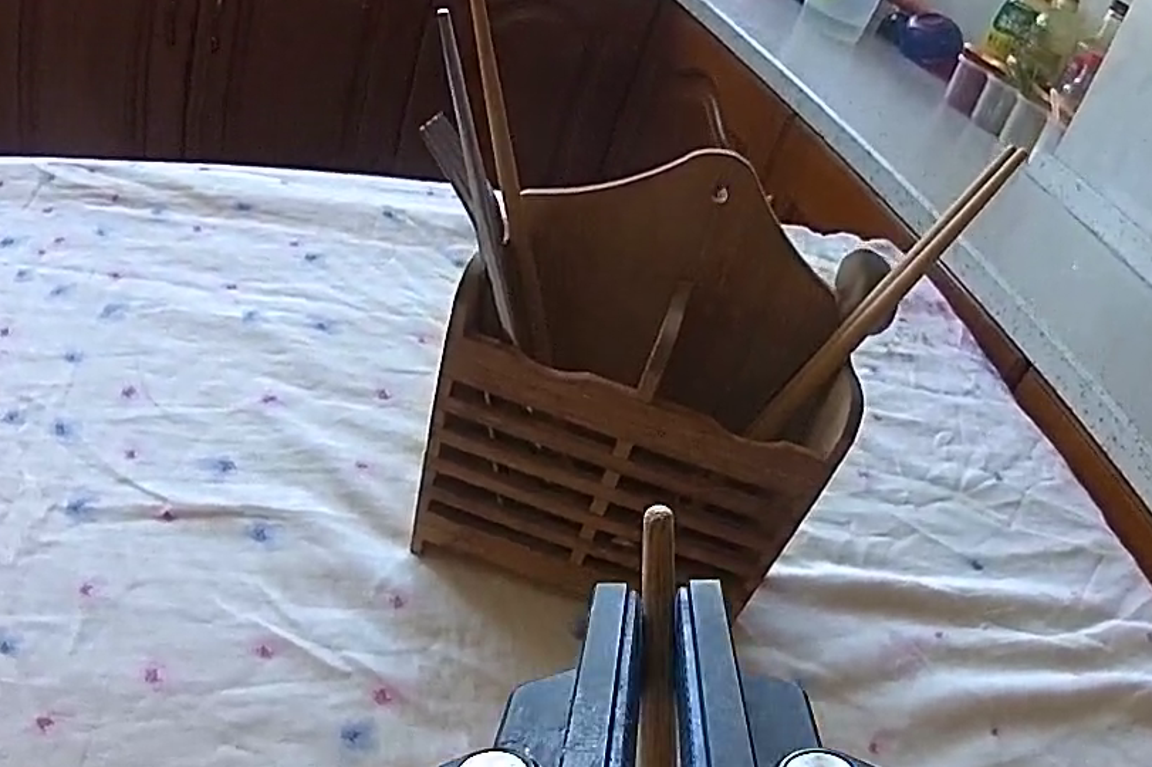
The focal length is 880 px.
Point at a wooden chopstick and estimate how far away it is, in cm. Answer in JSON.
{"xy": [992, 179], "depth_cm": 30.4}
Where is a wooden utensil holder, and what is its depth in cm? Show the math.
Position in the image: (543, 468)
Edge pixels: (433, 401), (806, 512)
Size in pixels = sqrt((806 - 433)^2 + (512 - 401)^2) = 389 px
Physical size ≈ 14.4 cm
Distance = focal length * physical size / size in pixels = 880 * 14.4 / 389 = 32.6 cm
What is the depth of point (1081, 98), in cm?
106.1
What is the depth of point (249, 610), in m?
0.307
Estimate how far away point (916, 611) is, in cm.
42.7
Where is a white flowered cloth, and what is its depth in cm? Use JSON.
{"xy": [85, 583], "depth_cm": 28.4}
